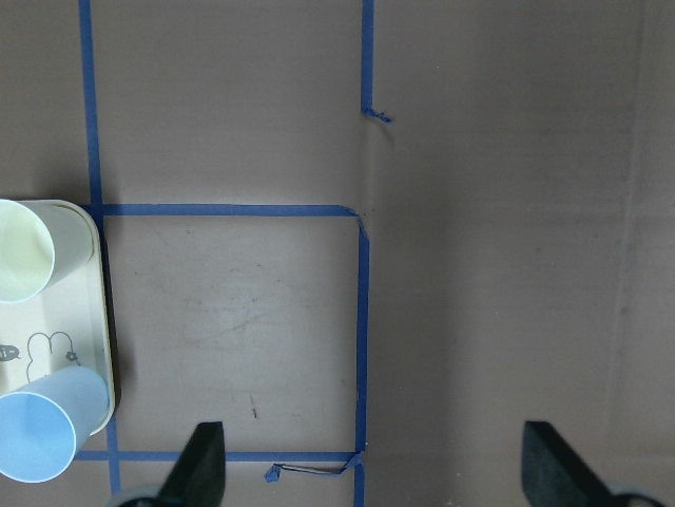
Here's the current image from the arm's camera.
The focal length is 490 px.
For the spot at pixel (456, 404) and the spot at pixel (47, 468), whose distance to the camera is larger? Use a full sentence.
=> Between the spot at pixel (456, 404) and the spot at pixel (47, 468), the more distant from the lens is the spot at pixel (456, 404).
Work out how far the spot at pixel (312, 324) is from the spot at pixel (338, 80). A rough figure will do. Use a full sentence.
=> The real-world distance between the spot at pixel (312, 324) and the spot at pixel (338, 80) is approximately 9 in.
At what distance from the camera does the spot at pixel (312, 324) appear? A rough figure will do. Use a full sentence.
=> Measured from the camera, the spot at pixel (312, 324) is 18 in away.
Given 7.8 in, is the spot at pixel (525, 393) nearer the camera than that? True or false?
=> False.
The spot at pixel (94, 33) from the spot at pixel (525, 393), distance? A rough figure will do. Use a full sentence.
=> The distance of the spot at pixel (94, 33) from the spot at pixel (525, 393) is about 20 in.
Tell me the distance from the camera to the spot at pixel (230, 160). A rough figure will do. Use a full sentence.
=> The depth of the spot at pixel (230, 160) is 17 in.
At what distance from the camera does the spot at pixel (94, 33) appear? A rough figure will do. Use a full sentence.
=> The distance between the camera and the spot at pixel (94, 33) comes out to 16 in.
